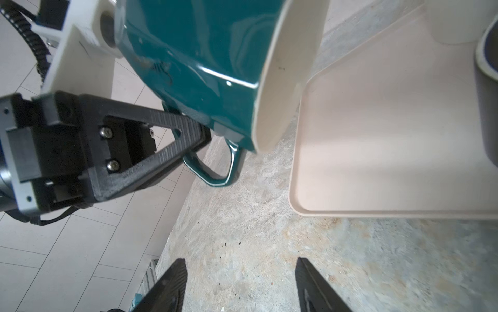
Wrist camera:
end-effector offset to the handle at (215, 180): 17 mm left, 30 mm up, 33 mm forward.
